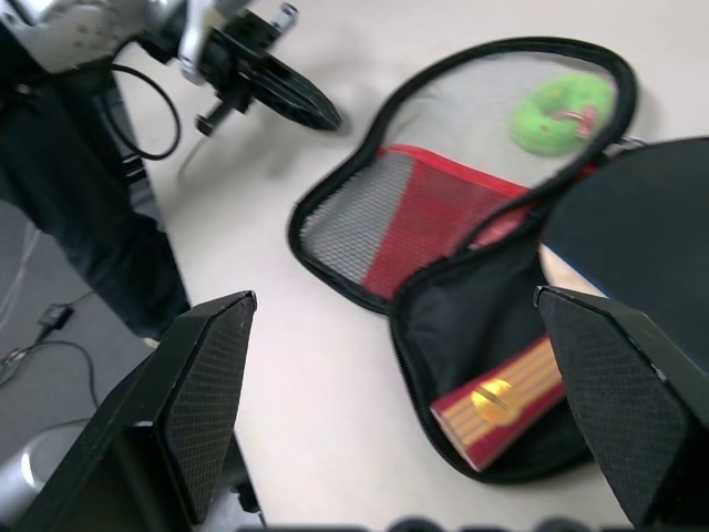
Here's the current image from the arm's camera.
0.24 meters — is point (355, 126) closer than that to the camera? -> No.
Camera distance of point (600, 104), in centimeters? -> About 30.4 centimeters.
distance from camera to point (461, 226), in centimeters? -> About 27.1 centimeters.
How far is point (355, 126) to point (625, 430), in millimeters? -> About 324 millimeters.
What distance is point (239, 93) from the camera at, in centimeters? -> About 33.3 centimeters.
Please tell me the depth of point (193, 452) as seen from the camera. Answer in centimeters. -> About 6.8 centimeters.
